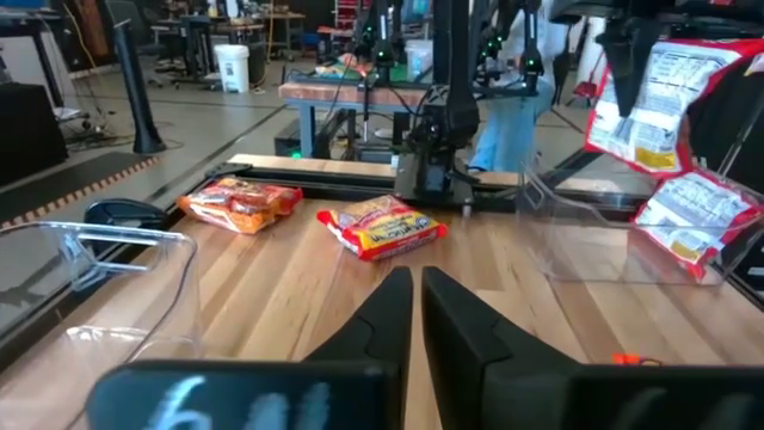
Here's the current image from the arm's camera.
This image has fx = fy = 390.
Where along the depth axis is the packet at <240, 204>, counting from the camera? 52.5 centimetres
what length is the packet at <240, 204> 15.1 centimetres
